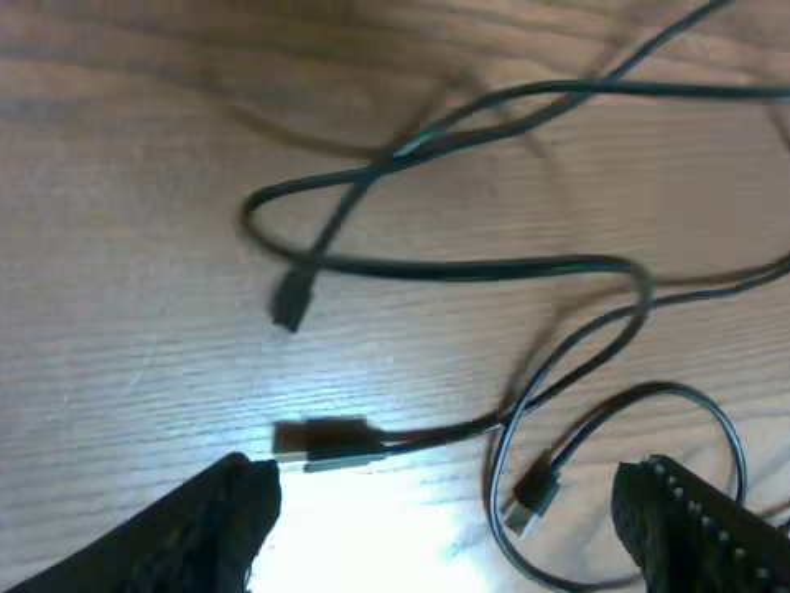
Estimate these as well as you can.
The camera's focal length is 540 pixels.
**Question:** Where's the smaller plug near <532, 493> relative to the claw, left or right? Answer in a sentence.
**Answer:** To line up with the smaller plug near <532, 493>, the gripper must shift right.

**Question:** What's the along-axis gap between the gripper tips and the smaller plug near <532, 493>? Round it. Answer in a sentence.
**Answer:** For the fingertips to be even with the smaller plug near <532, 493>, the arm must advance 5 inches.

